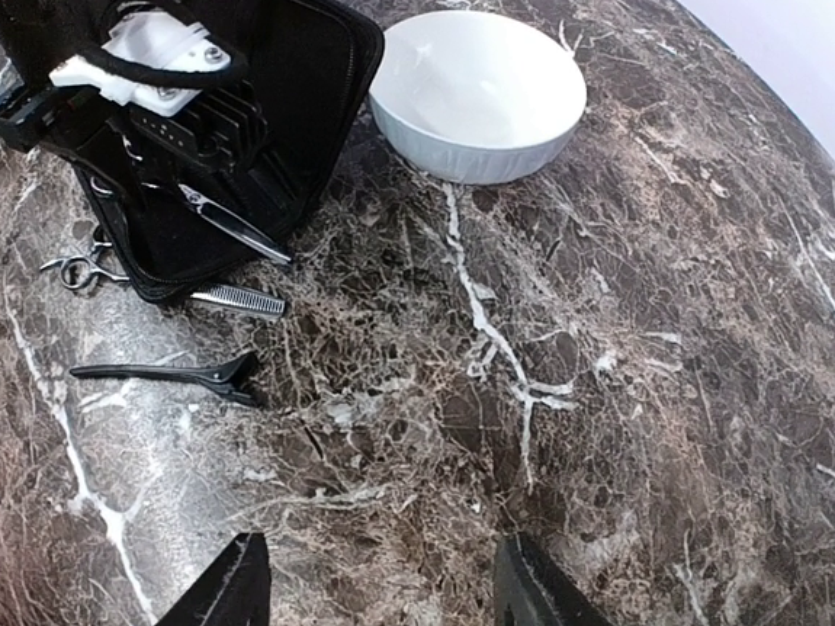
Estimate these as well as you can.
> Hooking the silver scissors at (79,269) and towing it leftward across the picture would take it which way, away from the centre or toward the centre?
Away from the centre
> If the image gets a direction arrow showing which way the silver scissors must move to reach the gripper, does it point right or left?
Right
